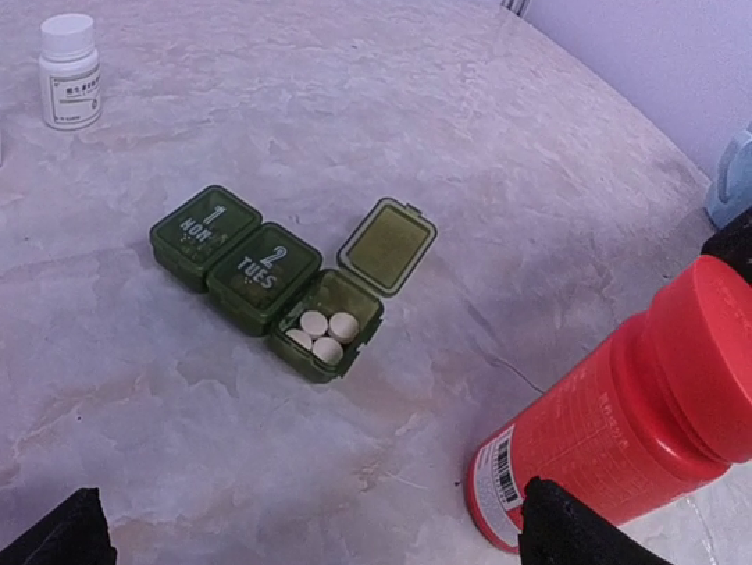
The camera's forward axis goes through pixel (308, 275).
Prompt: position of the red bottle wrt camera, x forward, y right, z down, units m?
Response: (0.095, 0.082, 0.035)

